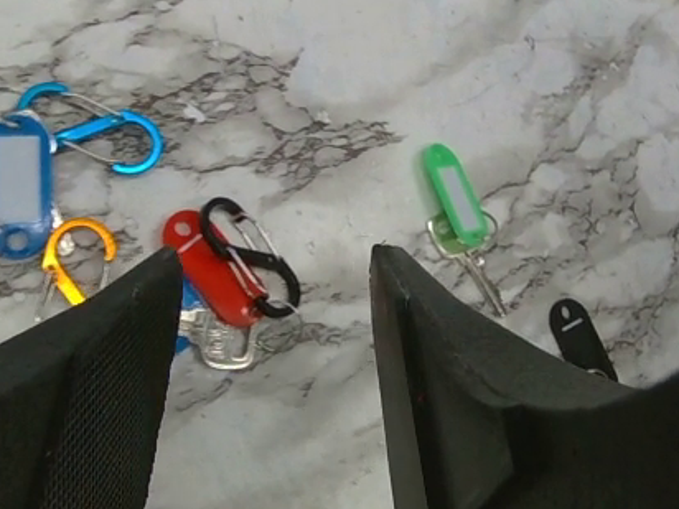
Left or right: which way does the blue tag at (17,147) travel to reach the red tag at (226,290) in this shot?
right

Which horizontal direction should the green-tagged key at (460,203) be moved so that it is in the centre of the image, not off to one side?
left

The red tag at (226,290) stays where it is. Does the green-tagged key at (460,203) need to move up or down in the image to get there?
down

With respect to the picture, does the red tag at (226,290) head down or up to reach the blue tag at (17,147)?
up

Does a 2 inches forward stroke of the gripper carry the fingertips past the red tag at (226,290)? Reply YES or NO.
YES

